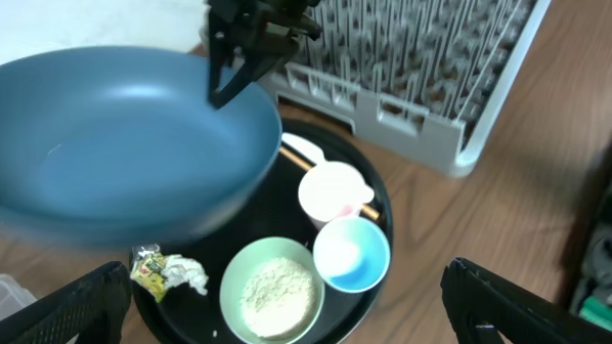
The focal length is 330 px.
I need the round tray located at (183, 319) at the chopstick located at (301, 161). Do I move it left or right in the picture?
Answer:
right
With the chopstick located at (301, 161) as the reference, is the round tray located at (183, 319) down or up on screen?
Answer:
down
